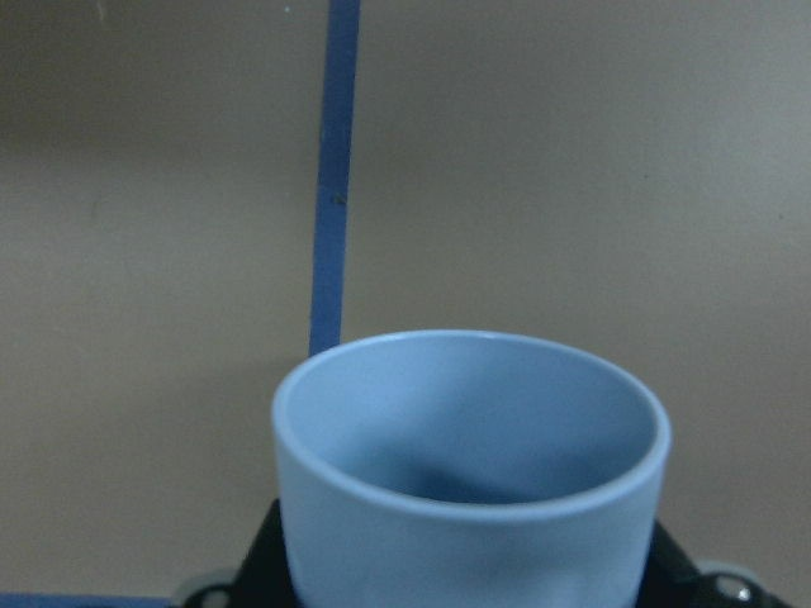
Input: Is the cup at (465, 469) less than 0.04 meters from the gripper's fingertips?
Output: Yep
